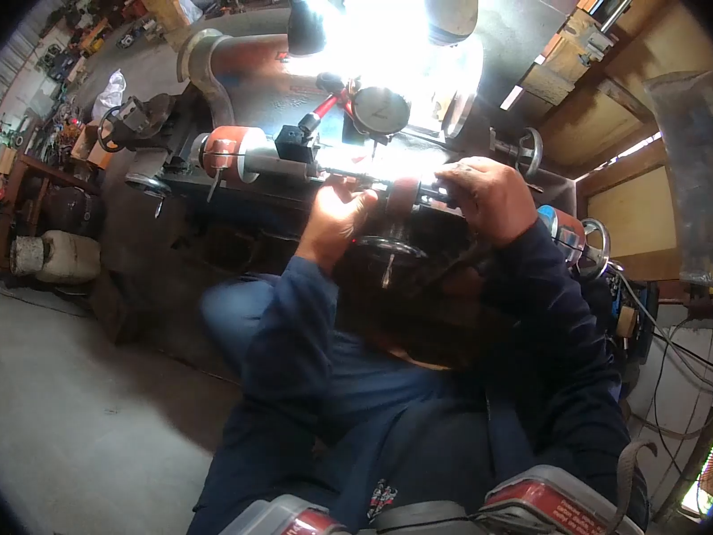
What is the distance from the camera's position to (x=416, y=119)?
418 millimetres

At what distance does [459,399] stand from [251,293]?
35.7cm

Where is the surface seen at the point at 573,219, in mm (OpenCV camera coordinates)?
(306, -69, 295)

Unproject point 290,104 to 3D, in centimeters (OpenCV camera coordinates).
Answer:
(-12.1, -30.1, 43.2)

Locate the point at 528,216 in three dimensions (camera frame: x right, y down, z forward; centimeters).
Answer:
(18.3, -5.5, 24.8)

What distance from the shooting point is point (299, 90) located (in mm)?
398

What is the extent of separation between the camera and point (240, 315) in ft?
1.206

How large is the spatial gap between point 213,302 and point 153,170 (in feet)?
1.243

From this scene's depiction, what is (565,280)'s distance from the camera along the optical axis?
0.808 feet

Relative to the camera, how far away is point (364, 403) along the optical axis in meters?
0.337

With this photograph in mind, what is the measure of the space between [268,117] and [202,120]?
227 millimetres

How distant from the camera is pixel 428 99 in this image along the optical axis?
14.80 inches

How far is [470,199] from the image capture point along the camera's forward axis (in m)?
0.266

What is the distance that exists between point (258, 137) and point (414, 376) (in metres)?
0.443

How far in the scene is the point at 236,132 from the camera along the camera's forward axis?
1.001ft

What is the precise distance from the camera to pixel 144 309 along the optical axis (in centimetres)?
96.4

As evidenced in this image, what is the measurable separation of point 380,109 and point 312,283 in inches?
8.82

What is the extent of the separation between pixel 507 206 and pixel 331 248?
0.704 ft
